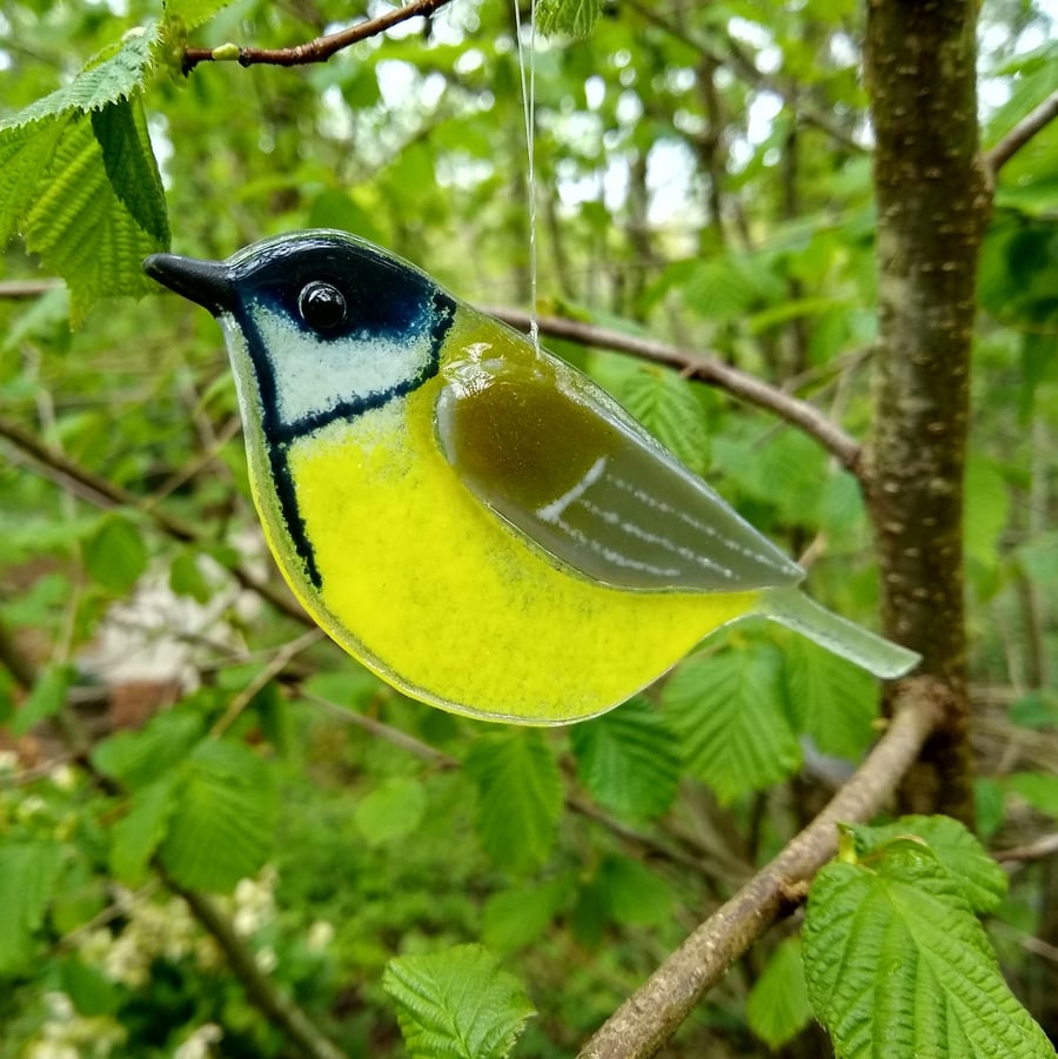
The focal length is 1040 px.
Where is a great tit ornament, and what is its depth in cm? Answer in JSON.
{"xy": [474, 495], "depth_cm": 14.7}
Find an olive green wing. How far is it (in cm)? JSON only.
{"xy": [595, 481], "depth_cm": 14.9}
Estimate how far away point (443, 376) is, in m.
0.14
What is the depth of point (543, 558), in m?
0.15
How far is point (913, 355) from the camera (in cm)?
21.3
